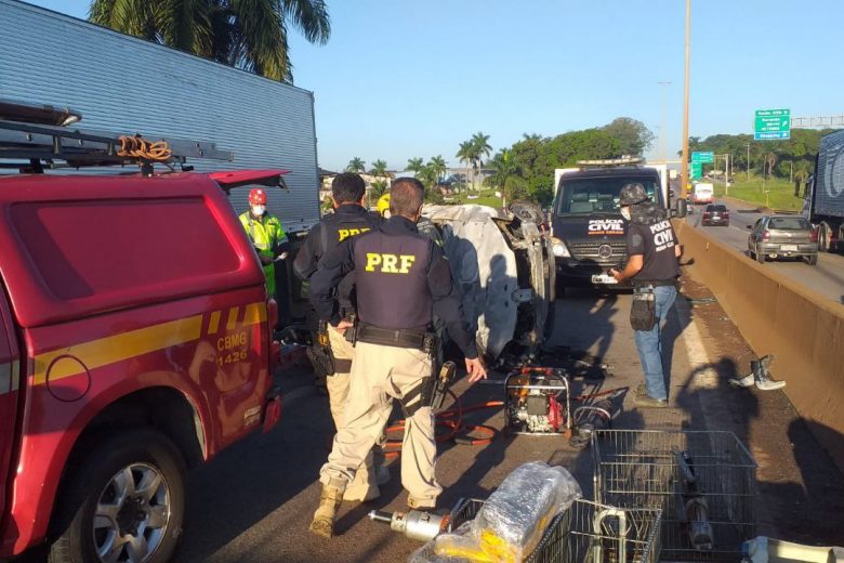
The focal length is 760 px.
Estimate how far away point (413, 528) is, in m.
3.529
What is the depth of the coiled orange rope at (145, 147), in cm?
432.0
